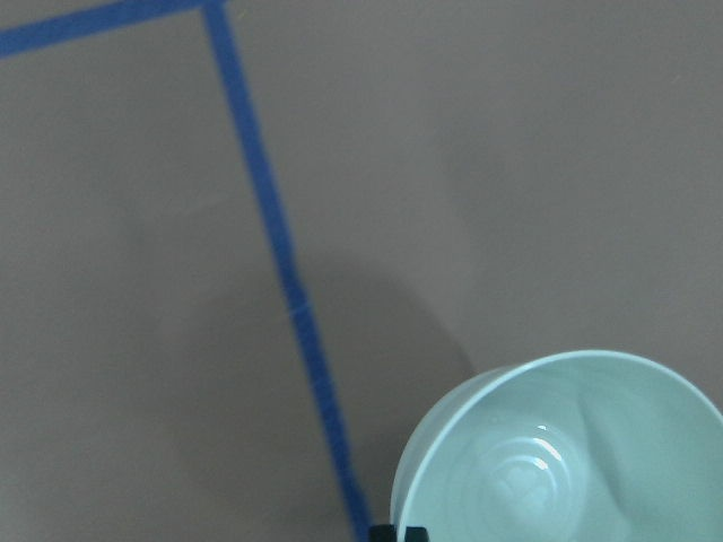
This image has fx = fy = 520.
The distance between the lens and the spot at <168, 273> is 233 mm.
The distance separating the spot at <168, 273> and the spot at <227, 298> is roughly 28 mm.
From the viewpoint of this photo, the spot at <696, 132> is 265 mm away.
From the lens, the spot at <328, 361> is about 248 mm away.
